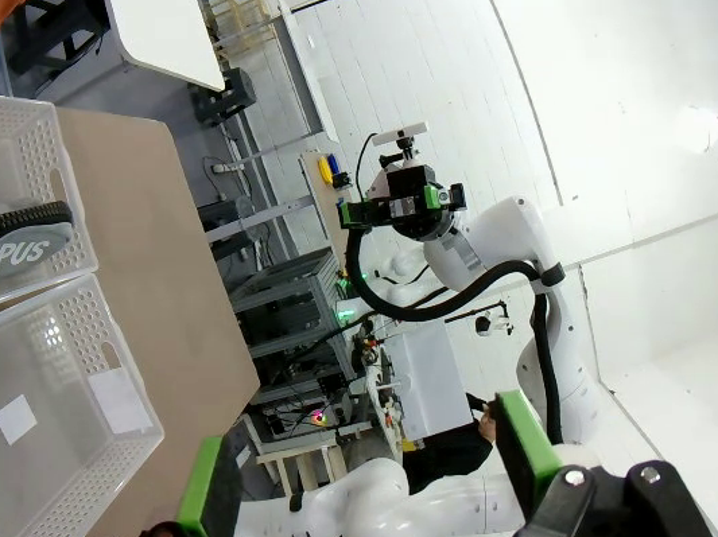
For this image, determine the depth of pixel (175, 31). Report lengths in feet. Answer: approximately 3.6 ft
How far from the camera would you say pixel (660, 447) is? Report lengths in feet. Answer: approximately 9.9 ft
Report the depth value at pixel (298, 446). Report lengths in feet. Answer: approximately 8.7 ft
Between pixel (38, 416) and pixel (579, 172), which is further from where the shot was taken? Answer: pixel (579, 172)
